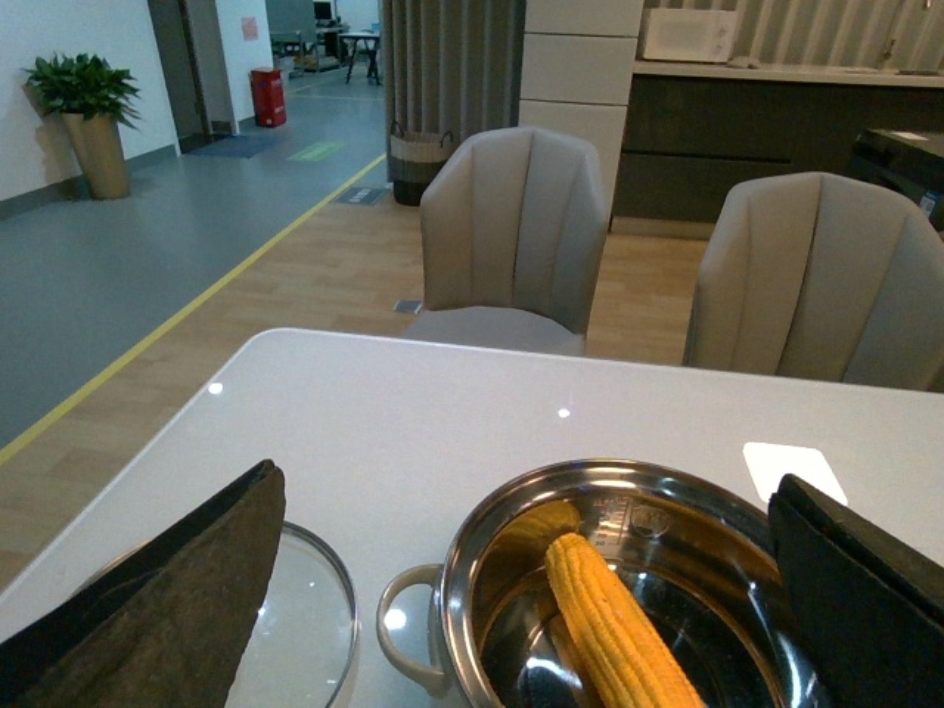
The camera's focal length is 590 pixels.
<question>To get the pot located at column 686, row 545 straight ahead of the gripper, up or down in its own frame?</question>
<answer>down</answer>
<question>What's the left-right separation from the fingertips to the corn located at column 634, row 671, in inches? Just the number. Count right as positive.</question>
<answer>+3.3</answer>
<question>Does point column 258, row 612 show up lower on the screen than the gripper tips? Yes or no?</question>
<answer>yes</answer>
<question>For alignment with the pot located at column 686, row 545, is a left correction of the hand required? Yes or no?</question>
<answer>no</answer>
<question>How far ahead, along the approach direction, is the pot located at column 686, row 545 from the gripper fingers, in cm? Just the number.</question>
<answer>21.4</answer>
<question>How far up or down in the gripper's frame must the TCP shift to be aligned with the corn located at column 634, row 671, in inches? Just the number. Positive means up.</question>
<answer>-9.7</answer>
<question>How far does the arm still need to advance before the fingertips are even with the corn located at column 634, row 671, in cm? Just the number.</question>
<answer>12.2</answer>
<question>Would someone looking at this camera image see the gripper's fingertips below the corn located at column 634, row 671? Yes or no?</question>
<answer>no</answer>
